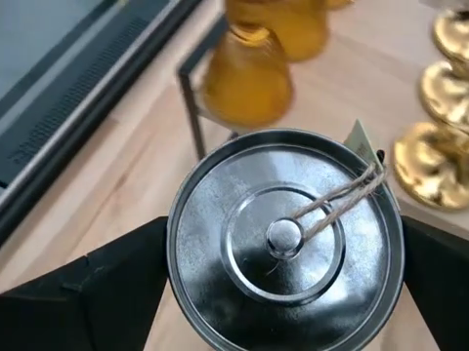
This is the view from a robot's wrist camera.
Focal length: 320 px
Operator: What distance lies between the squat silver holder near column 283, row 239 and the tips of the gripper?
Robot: approximately 1.5 cm
